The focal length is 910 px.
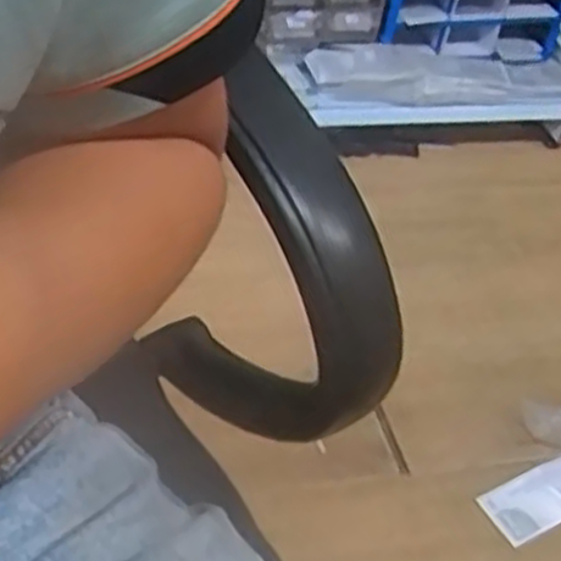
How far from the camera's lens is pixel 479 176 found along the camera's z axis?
1686 millimetres

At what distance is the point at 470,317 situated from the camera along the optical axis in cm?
140.8

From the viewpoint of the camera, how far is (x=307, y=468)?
118.2cm

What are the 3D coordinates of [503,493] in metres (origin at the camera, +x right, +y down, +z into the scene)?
(0.280, 0.271, 1.185)

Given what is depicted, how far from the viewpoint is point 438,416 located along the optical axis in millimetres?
1308

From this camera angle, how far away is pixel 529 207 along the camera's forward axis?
1635mm

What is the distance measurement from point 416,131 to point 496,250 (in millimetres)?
299

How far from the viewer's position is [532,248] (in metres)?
1.543

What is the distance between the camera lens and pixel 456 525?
3.810ft

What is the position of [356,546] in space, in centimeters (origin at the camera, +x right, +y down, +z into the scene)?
(9.2, 32.7, 112.4)

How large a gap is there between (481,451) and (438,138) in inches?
27.91

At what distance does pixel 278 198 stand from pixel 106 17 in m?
0.205

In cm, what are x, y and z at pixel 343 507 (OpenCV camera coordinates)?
(7.7, 28.7, 115.3)

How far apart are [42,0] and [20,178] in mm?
56

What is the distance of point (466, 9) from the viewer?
5.677 feet

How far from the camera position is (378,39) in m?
1.642

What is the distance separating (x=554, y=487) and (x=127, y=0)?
105.1 centimetres
